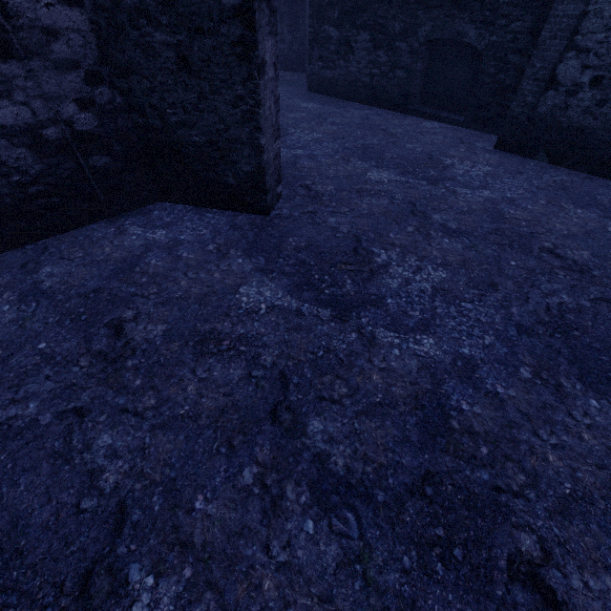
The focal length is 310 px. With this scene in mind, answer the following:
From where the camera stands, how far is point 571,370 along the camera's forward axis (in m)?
2.45

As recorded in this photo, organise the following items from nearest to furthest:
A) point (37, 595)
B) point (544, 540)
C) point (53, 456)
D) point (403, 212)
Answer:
1. point (37, 595)
2. point (544, 540)
3. point (53, 456)
4. point (403, 212)

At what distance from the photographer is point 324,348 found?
8.48 ft

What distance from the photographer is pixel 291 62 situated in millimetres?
11477

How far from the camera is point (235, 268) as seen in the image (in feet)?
10.9

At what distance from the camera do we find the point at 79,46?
10.0ft

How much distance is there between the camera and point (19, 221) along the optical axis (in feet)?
11.3

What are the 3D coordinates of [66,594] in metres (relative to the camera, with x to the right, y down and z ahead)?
(-1.19, 1.44, 1.53)

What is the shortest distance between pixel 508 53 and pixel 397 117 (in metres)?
2.31

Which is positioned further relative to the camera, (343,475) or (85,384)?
(85,384)

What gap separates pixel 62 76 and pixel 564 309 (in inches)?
215

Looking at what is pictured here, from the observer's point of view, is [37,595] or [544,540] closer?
[37,595]

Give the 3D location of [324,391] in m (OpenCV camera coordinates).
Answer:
(0.14, 0.65, 2.31)

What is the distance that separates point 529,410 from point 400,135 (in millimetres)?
6174

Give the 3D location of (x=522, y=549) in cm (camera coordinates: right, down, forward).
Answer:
(118, 132, 166)

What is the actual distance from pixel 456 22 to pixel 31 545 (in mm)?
9318

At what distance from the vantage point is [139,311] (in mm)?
2877

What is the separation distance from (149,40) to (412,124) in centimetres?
590

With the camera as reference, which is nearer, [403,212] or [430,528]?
[430,528]

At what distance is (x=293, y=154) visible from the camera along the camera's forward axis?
5.72 m

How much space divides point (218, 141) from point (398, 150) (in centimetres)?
380

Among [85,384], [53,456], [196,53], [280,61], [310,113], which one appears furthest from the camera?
[280,61]

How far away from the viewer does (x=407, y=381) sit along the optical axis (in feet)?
7.79
